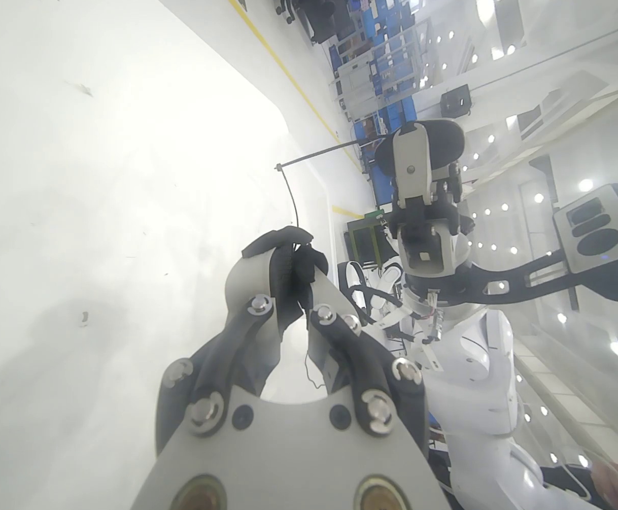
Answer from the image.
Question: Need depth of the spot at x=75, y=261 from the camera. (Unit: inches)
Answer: 7.0 in

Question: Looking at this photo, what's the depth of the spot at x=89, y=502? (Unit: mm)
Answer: 155 mm

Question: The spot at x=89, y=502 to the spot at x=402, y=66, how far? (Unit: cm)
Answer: 671.6 cm

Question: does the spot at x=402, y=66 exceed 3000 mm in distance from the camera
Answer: yes

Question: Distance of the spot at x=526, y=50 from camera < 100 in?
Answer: no

